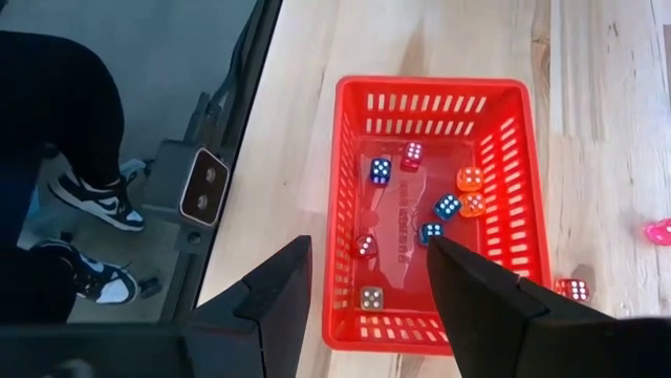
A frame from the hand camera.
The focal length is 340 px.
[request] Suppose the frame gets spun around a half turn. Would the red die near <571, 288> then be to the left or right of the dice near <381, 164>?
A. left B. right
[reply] A. left
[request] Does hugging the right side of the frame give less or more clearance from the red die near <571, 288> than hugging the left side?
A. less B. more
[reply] A. less
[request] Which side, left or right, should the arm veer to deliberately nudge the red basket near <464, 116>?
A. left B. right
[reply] B. right
